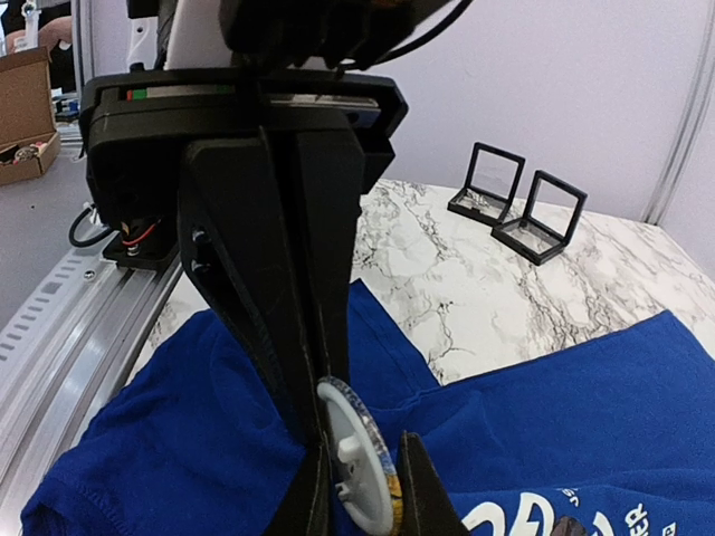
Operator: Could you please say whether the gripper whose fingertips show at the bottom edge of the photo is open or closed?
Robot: It is open, with a gap between its two dark fingertips.
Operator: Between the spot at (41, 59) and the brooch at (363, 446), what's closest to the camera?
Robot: The brooch at (363, 446), it seems.
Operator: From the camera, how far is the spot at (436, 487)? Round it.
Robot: About 7 cm from the camera.
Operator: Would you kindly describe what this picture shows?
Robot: A black robot gripper holds a round, badge-like object above crumpled blue fabric with white lettering on a white marble-patterned table, with two black frames standing in the background.
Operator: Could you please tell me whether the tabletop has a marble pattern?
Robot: Yes, it does.
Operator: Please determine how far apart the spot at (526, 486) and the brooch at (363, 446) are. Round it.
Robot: I'd say 16 cm.
